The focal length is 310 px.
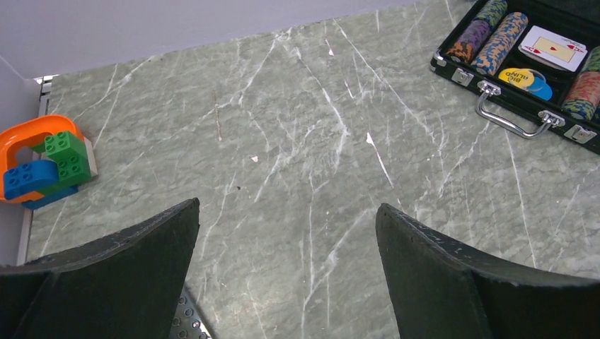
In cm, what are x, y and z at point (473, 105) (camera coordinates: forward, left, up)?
(49.6, -28.6, 10.8)

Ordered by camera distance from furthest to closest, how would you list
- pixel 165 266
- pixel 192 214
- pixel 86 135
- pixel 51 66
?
pixel 51 66
pixel 86 135
pixel 192 214
pixel 165 266

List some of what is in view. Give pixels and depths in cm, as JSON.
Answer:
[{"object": "case", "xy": [495, 95], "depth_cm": 48.0}]

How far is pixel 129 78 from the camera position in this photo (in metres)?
0.540

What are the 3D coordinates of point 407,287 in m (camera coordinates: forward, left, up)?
(0.109, -0.039, -0.042)

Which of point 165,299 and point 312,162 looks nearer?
point 165,299

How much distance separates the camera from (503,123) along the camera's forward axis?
1.546 ft

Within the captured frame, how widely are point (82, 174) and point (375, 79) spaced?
47.4 cm

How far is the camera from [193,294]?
0.377 metres

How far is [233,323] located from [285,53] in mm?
448

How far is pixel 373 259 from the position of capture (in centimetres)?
39.0

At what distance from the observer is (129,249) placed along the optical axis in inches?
3.37

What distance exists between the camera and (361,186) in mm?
436

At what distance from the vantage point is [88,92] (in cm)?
52.7

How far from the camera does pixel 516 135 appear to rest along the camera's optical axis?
469mm

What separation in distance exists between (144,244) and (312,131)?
0.403 meters

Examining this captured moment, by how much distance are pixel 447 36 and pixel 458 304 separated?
55.6 cm

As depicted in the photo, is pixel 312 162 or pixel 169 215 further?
pixel 312 162
